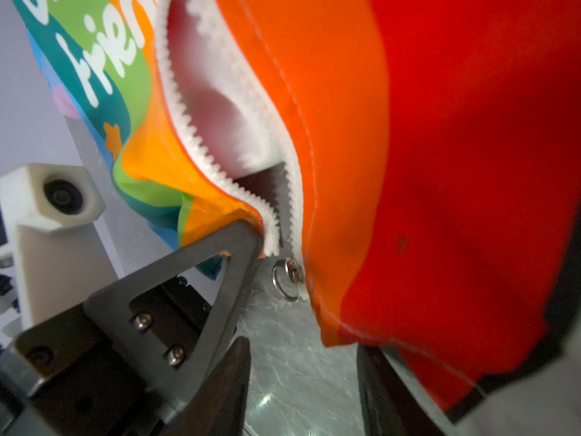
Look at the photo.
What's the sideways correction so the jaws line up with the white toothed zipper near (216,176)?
left: 3.1 centimetres
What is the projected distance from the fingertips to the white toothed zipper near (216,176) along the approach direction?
2.4 centimetres
